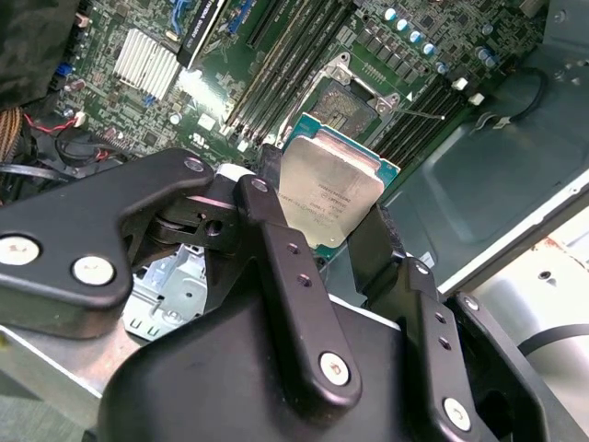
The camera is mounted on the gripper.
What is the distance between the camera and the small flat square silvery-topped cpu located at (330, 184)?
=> ~147mm.
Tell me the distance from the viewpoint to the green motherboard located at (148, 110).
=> ~328mm.
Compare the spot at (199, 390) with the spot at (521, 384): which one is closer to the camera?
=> The spot at (199, 390).
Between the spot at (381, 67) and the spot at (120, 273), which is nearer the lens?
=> The spot at (120, 273).
